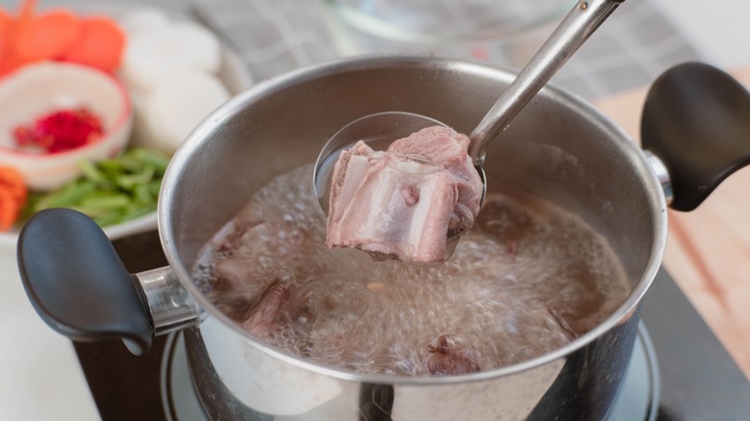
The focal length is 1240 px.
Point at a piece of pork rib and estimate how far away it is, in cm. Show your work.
Location: (405, 195)
Endpoints: (328, 224), (474, 170)
Size in the image = sqrt((474 - 328)^2 + (224 - 170)^2) = 156 px
Actual size: about 6.1 cm
Depth = focal length * actual size / size in the image = 1240 * 6.1 / 156 = 48.5 cm
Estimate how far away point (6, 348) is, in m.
0.552
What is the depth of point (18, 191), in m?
0.686
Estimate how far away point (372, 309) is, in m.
0.504
